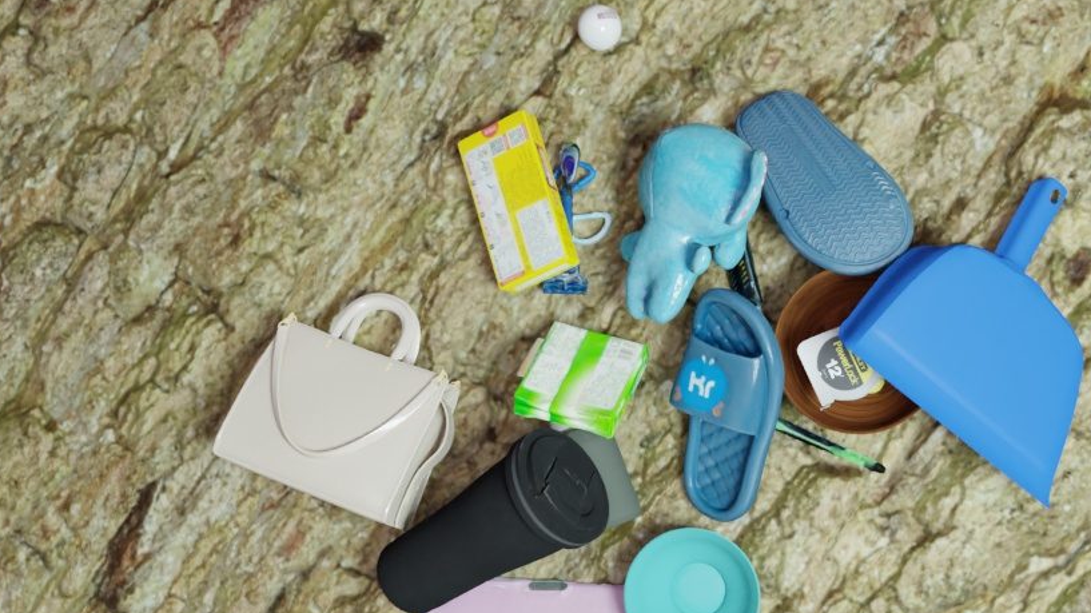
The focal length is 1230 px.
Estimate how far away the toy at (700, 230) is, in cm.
106.6
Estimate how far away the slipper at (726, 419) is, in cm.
106.6
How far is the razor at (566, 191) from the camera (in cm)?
112.5
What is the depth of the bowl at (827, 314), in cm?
107.9
